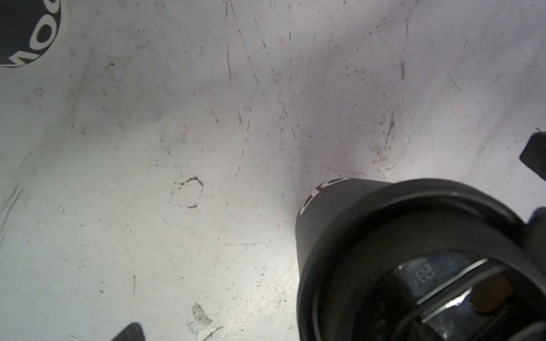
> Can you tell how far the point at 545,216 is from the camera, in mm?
Approximately 90 millimetres.
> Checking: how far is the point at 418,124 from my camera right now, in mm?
Approximately 210 millimetres.
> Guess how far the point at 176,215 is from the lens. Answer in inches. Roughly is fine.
Approximately 8 inches.
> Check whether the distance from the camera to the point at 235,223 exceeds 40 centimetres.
No.
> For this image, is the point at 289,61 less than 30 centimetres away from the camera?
Yes.
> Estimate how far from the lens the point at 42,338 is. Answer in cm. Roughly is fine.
Approximately 22 centimetres.
